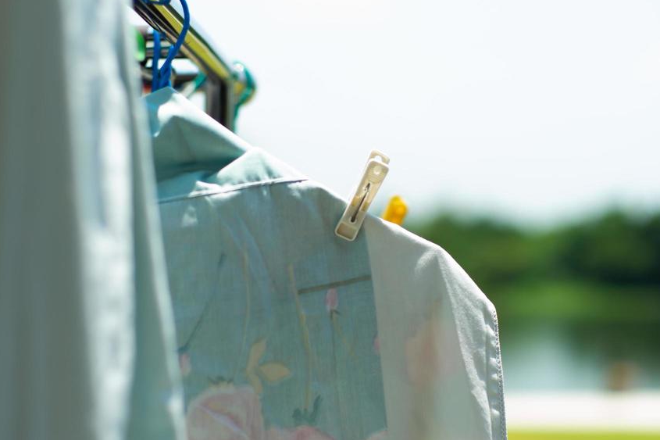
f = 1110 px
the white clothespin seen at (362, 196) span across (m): 0.012
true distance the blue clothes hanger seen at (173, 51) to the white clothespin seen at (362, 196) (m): 0.190
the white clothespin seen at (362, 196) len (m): 0.063
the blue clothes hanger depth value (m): 0.830
